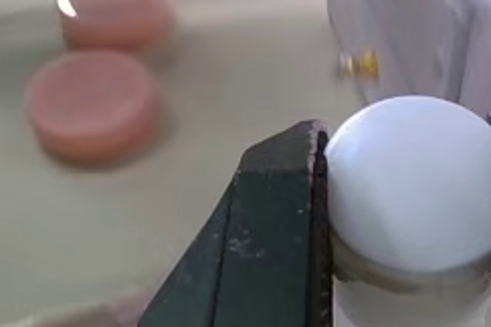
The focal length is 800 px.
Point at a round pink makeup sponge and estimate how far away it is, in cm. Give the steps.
Position in the image: (91, 105)
Edges: (27, 107), (158, 107)
Size in pixels = 158 - 27 = 131 px
Physical size ≈ 5.5 cm
Distance = focal length * physical size / size in pixels = 800 * 5.5 / 131 = 33.6 cm
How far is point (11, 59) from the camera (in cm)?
37.9
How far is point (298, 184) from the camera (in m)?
0.080
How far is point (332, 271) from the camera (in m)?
0.088
